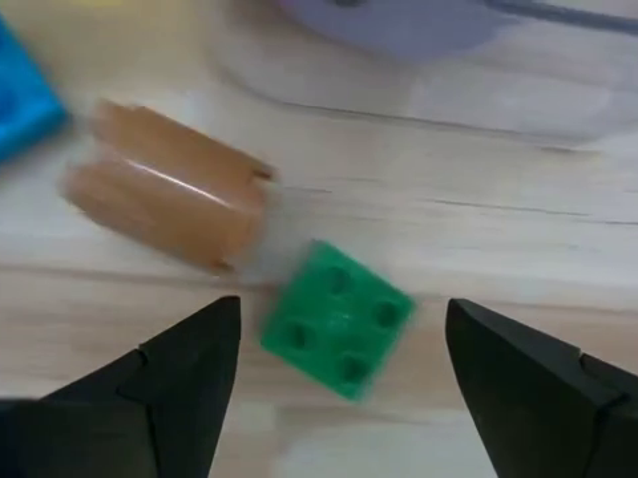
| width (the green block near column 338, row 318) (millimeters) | 30 |
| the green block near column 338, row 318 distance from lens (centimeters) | 11 |
